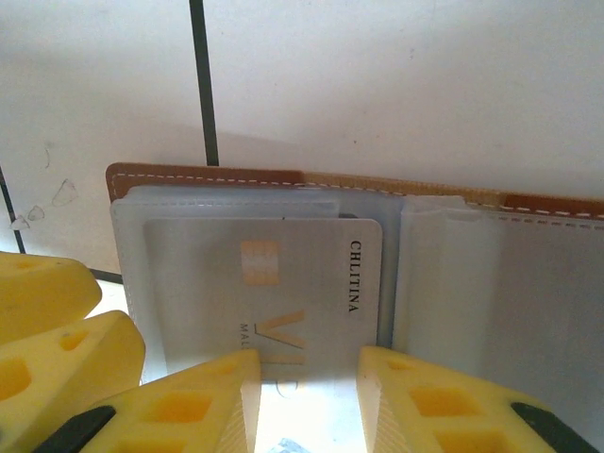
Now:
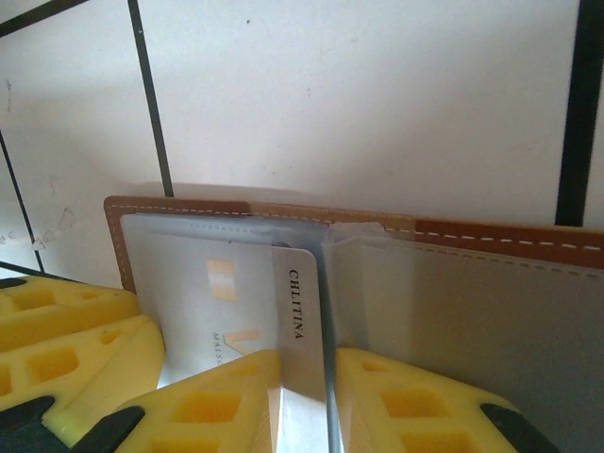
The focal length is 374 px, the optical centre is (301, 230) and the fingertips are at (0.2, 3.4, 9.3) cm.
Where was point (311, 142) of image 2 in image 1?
[408, 110]
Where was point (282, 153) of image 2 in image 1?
[369, 120]
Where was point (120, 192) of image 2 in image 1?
[135, 158]
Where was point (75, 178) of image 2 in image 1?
[81, 145]
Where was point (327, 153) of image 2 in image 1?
[426, 122]
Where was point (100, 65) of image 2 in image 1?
[134, 11]
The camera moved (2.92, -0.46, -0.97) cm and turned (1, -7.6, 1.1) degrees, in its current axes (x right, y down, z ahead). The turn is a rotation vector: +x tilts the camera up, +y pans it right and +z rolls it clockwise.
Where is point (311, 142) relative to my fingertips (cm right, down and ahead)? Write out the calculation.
In image 1: (408, 110)
Lens distortion: small
Without the rotation = (408, 110) rotated by (-1, 7.6, -1.1) degrees = (461, 109)
Shift in x = 461 − 311 = 150 px
Pixels from centre = 461 − 301 = 160 px
Depth = (focal length × move right − pixels from centre × move ahead) / shift = (374 × 2.92 − 160 × (-0.97)) / 150 = (1092.08 − (-155.2)) / 150 = 1247.28 / 150 = 8.3 cm
Right of the camera = (x − centre x) × depth / focal length = (311 − 301) × 8.3 / 374 = 0.2 cm
Down from the camera = (y − centre y) × depth / focal length = (142 − 230) × 8.3 / 374 = -2.0 cm
Offset = (right, down, depth) − fingertips = (0.2, -2.0, 8.3) − (0.2, 3.4, 9.3) = (0.0, -5.4, -1.0) cm
Between the fingers? no
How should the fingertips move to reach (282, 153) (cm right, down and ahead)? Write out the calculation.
In image 1: (369, 120)
Lens distortion: small
Without the rotation = (369, 120) rotated by (-1, 7.6, -1.1) degrees = (419, 122)
Shift in x = 419 − 282 = 137 px
Pixels from centre = 419 − 301 = 118 px
Depth = (focal length × move right − pixels from centre × move ahead) / shift = (374 × 2.92 − 118 × (-0.97)) / 137 = (1092.08 − (-114.46)) / 137 = 1206.54 / 137 = 8.8 cm
Right of the camera = (x − centre x) × depth / focal length = (282 − 301) × 8.8 / 374 = -0.4 cm
Down from the camera = (y − centre y) × depth / focal length = (153 − 230) × 8.8 / 374 = -1.8 cm
Offset = (right, down, depth) − fingertips = (-0.4, -1.8, 8.8) − (0.2, 3.4, 9.3) = (-0.6, -5.2, -0.5) cm
Between the fingers? no
